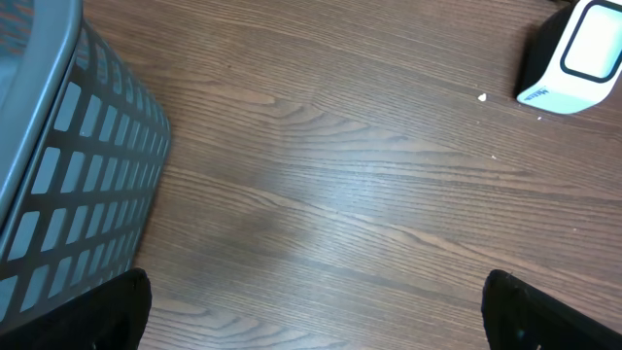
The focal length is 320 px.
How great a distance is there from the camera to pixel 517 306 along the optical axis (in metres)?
0.074

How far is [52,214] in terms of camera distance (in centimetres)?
18.4

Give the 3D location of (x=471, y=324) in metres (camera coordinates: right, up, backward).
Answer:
(0.215, -0.200, -0.423)

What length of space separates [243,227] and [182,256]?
85 mm

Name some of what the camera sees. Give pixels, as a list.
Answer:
- grey mesh basket [86, 175]

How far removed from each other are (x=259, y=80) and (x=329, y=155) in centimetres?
13.5

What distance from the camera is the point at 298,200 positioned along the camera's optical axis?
16.24 inches

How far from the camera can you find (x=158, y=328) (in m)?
0.391

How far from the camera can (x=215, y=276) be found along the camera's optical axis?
0.400m

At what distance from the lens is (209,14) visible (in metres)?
0.415

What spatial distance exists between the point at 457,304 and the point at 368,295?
123mm

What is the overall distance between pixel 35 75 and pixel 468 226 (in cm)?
45.8

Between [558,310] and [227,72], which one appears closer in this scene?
[558,310]

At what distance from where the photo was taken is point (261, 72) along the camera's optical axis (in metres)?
0.417

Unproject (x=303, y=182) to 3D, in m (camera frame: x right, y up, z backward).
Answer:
(-0.012, -0.008, -0.414)

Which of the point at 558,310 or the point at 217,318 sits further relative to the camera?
the point at 217,318

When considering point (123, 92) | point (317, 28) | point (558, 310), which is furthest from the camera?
point (317, 28)

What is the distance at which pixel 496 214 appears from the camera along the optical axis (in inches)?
17.04
